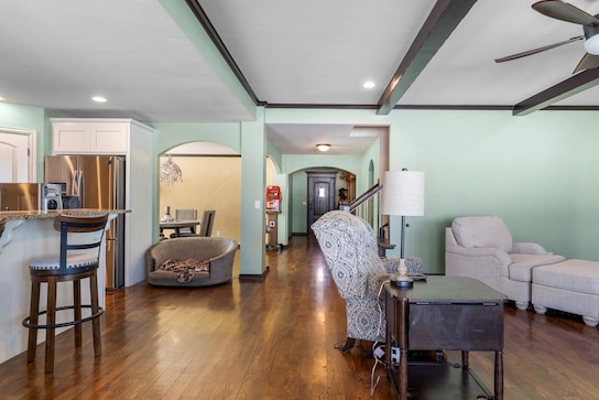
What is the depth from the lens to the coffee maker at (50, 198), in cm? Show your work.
Edge pixels: (51, 183), (51, 210)
Actual size parallel to the image plane: about 25.9 cm
Size in pixels = 210 - 183 = 27 px
Focal length: about 360 px
Depth = focal length * actual size / size in pixels = 360 * 25.9 / 27 = 345.3 cm
